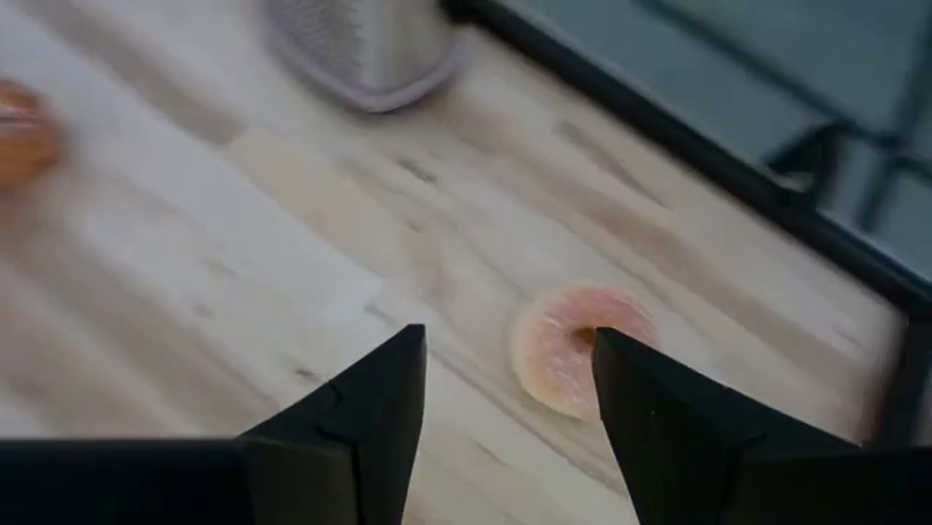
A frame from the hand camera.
Question: As seen by the hand camera, should the hand move up or down to line up on the doughnut? Use a full sentence.
Answer: In the camera picture, the vertical way to aim at the doughnut is down.

Question: can u tell if the doughnut is left or right of gripper
Use a full sentence.
Answer: Relative to the end effector, the doughnut falls on the right.

Question: The doughnut: how far in front of the fingers, along the direction the hand points, in centimeters? Roughly is fine. Use a full sentence.
Answer: The remaining forward travel before the fingers are even with the doughnut is 15cm.

